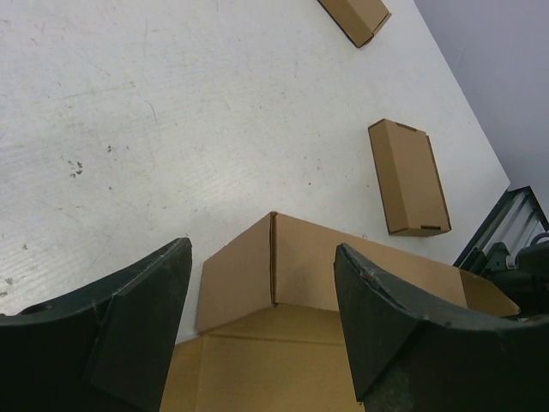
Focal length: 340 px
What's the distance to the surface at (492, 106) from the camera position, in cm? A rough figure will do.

The surface at (492, 106) sits about 63 centimeters away.

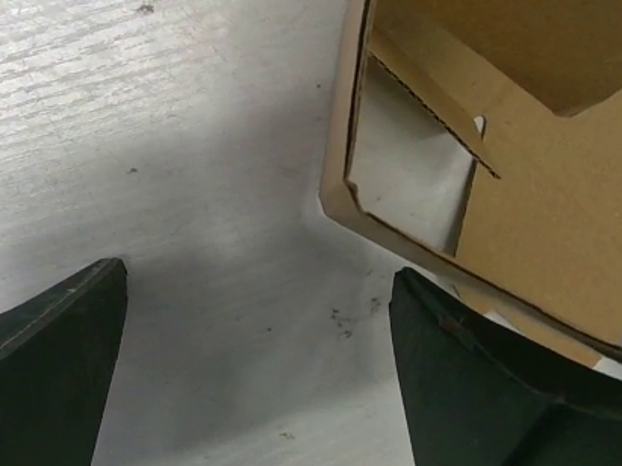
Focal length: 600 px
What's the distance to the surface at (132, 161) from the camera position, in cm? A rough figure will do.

The surface at (132, 161) sits about 15 centimeters away.

